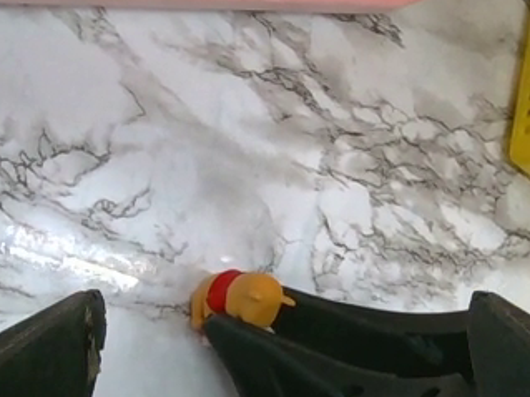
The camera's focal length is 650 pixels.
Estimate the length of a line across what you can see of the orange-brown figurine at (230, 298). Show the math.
Physical size ≈ 4.8 cm
Opposite edges: (191, 300), (289, 297)
Size in pixels = √((289 - 191)² + (300 - 297)²) = 98 px
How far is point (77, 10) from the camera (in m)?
0.28
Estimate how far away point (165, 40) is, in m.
0.31
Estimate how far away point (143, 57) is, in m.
0.30
